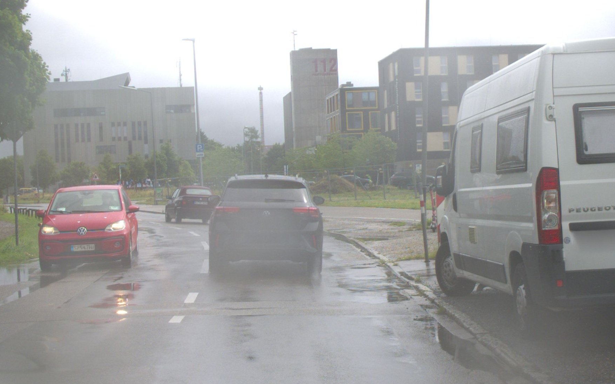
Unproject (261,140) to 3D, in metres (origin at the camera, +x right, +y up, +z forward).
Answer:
(-0.68, 0.76, 17.89)

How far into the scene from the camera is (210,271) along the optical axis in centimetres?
1813

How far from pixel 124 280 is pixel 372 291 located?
6064 mm

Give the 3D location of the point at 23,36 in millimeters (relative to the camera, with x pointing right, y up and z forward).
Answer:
(-8034, 4371, 34030)

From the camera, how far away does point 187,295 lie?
1489 centimetres

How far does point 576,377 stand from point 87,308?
21.8ft

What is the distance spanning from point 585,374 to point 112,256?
545 inches

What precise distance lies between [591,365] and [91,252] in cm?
1378

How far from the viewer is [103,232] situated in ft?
71.0

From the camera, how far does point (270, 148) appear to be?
17.9 m

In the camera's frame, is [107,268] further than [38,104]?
No

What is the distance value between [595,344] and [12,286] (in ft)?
33.7

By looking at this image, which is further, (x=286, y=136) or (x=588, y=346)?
(x=286, y=136)

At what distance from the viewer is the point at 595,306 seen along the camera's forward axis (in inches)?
369

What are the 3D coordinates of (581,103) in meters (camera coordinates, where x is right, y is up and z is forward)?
(2.15, 0.69, 9.50)

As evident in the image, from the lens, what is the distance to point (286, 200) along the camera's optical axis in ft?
58.6

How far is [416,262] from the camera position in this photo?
64.4 ft

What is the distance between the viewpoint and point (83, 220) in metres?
21.9

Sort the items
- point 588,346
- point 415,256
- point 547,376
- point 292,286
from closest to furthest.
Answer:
point 547,376 → point 588,346 → point 292,286 → point 415,256

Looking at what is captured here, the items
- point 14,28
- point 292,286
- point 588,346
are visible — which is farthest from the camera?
point 14,28

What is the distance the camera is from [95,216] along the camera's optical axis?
21.9 metres

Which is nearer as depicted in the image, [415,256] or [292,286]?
[292,286]

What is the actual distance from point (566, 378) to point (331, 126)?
914cm
